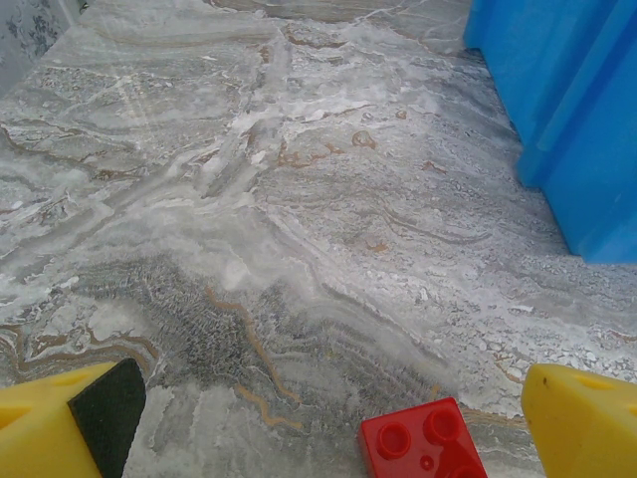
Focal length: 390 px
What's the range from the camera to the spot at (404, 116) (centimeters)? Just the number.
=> 23.9
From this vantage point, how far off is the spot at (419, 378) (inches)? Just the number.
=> 5.8
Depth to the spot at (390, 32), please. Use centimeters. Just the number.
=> 29.9
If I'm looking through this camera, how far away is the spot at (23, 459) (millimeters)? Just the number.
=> 60
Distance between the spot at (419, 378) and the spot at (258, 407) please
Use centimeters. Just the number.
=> 6.1
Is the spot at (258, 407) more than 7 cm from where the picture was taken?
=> yes
